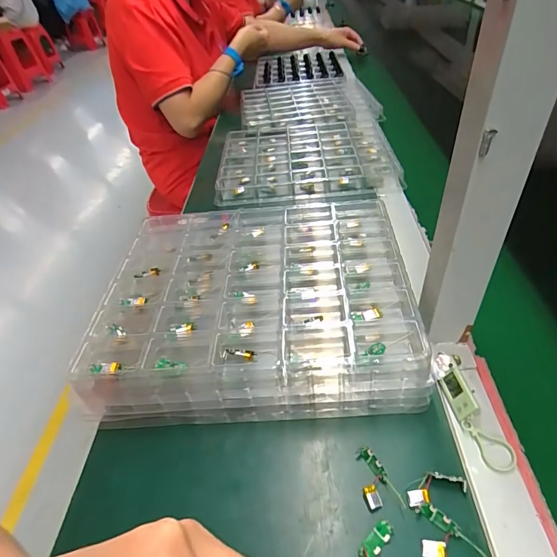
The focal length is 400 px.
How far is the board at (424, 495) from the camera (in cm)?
28.9
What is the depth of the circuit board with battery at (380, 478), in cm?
29.6
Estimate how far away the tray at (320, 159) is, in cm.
69.9
